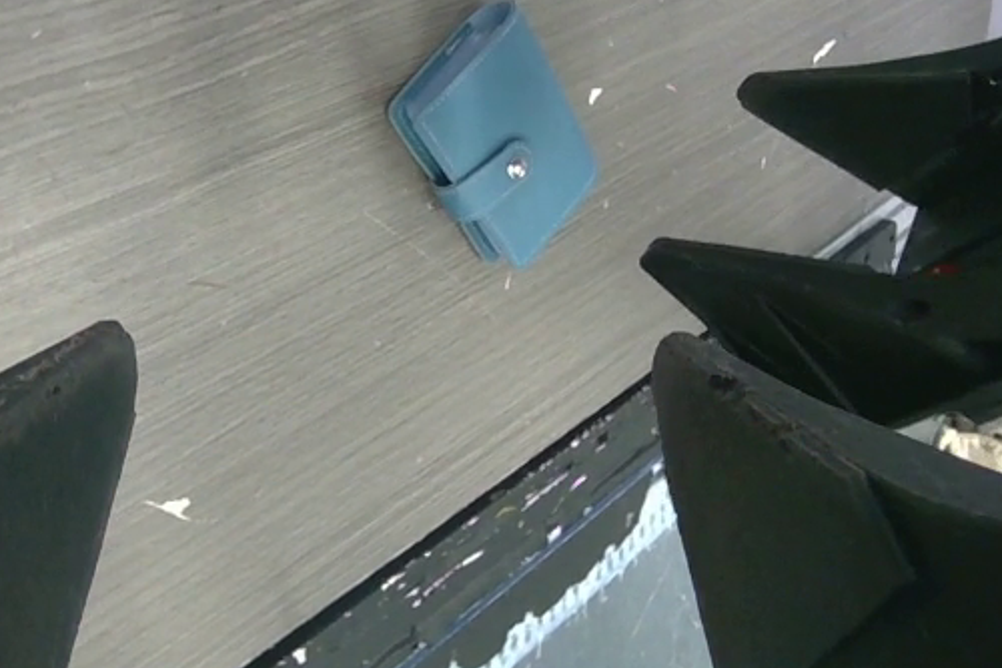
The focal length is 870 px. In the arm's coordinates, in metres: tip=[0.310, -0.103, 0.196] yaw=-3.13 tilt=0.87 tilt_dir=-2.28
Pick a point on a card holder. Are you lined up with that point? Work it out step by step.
Card holder: pixel (483, 117)
Where the gripper would land if it went straight down: (62, 176)
Gap right in the image ≈ 0.171 m
Gap up in the image ≈ 0.008 m
Image right, in the arm's axes = (cos(yaw), sin(yaw)) = (cos(-3.13), sin(-3.13)) = (-1.000, -0.012)
Image up, in the arm's axes = (-sin(yaw), cos(yaw)) = (0.012, -1.000)
Move = gap right × image right + gap up × image up = 0.171 × (-1.000, -0.012) + 0.008 × (0.012, -1.000) = (-0.171, -0.010) m
Target = tip + move = (0.310, -0.103) + (-0.171, -0.010) = (0.139, -0.113) m
Distance to move = √((-0.171)² + (-0.010)²) = 0.171 m
Lined up (within 0.02 m)? 0.171 ≥ 0.02, so no
